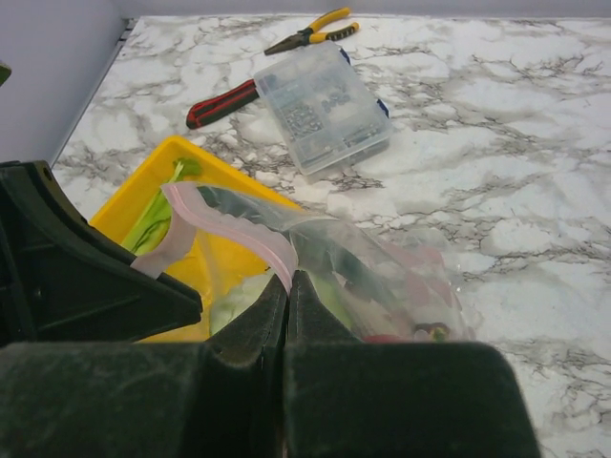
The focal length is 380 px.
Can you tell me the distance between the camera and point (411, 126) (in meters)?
0.533

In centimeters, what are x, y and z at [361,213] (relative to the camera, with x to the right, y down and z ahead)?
(7.0, -2.3, 49.2)

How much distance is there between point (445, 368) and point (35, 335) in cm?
20.7

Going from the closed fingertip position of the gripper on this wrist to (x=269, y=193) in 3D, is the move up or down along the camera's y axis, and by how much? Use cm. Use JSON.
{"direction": "up", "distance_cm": 6.5}

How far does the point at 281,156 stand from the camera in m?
0.553

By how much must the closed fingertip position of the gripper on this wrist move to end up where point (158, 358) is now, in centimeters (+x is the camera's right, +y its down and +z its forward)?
(-0.7, -0.8, -11.6)

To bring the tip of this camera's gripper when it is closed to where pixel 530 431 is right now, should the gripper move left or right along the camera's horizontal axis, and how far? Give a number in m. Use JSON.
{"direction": "right", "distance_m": 0.024}

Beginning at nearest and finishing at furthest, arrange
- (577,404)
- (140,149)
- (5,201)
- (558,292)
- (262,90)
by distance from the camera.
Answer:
(5,201)
(577,404)
(558,292)
(262,90)
(140,149)

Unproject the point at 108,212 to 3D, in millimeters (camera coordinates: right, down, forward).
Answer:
(-264, -25, 493)

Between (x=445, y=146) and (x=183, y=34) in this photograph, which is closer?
(x=445, y=146)

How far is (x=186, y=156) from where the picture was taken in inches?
20.69

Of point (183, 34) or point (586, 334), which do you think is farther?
point (183, 34)

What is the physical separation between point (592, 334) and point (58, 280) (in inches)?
18.76

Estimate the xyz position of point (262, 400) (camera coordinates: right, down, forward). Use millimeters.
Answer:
(-7, 25, 55)

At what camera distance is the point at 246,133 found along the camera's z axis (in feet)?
1.909

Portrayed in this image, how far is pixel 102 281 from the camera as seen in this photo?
19.4 cm

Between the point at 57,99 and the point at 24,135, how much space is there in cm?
9.5

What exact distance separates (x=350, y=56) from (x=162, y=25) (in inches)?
15.64

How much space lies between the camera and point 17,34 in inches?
23.55

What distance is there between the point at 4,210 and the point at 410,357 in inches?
7.65

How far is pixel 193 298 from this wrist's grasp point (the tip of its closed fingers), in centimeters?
9.7

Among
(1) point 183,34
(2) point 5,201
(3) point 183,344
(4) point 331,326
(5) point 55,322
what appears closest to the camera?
(3) point 183,344

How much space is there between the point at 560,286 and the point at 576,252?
0.047 metres

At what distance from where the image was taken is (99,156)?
0.619 meters

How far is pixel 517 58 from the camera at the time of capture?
21.59 inches

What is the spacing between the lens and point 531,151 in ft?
1.590

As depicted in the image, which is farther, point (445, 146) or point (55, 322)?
point (445, 146)
